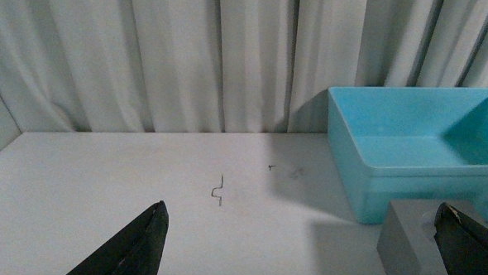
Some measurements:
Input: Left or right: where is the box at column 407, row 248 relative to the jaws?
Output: right
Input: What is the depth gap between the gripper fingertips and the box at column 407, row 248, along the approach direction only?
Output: 15 cm
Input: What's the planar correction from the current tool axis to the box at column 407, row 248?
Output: 13 cm to the right, 19 cm down
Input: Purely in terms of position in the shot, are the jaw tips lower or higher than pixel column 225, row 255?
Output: higher
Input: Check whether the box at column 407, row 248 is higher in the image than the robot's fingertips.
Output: no
